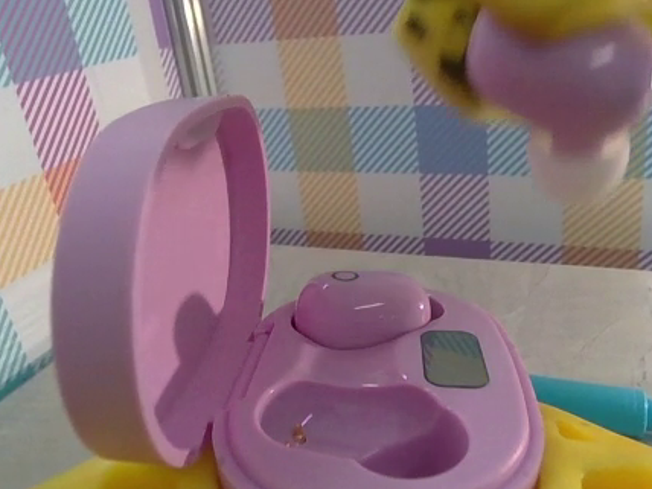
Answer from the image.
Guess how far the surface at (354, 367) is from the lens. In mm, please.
81 millimeters
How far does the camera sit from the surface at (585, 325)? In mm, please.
536 millimeters
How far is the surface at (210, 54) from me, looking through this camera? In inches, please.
31.6 inches
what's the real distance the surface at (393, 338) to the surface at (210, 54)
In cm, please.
78.1 centimeters
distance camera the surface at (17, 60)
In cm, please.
59.4 centimeters
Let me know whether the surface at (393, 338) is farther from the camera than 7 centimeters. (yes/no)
yes
